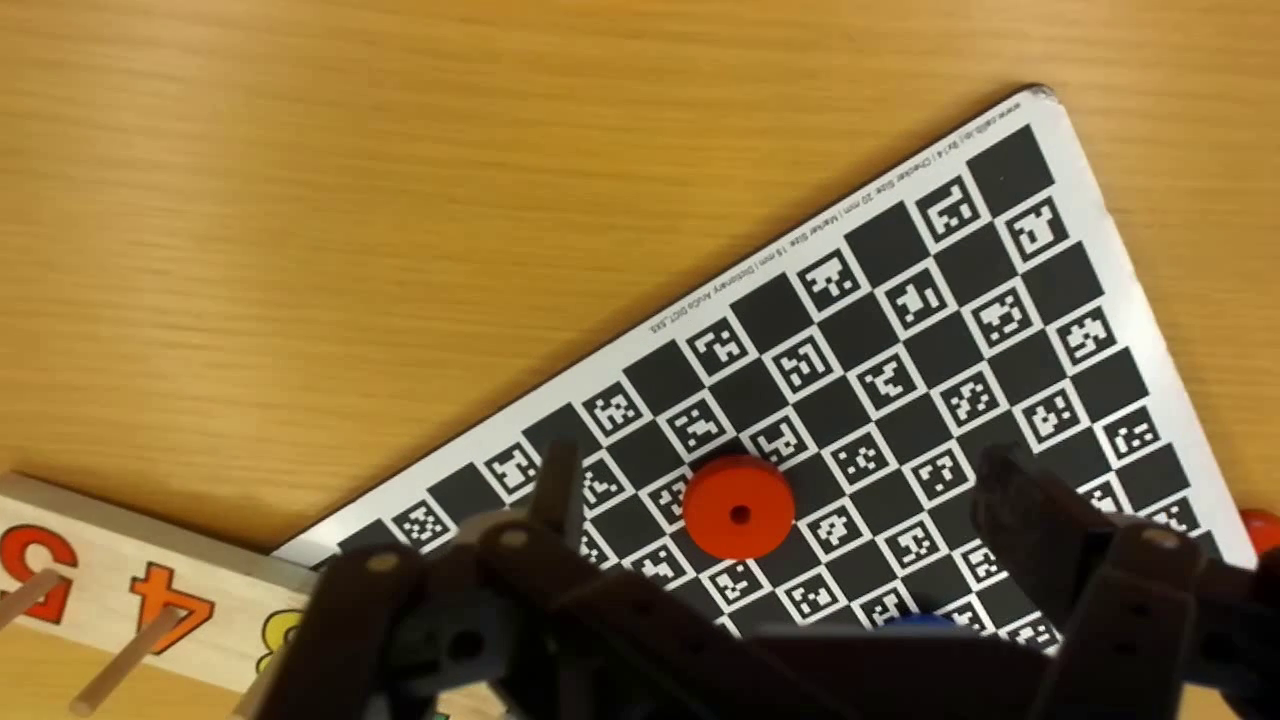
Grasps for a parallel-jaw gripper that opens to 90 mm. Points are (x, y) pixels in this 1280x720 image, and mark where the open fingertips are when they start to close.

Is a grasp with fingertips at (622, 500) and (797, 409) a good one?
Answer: No

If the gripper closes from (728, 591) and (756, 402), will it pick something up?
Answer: Yes

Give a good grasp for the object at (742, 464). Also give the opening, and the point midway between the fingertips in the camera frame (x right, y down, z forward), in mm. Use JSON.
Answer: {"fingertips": [[652, 519], [822, 482]], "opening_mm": 59, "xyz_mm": [32, 46, 249]}

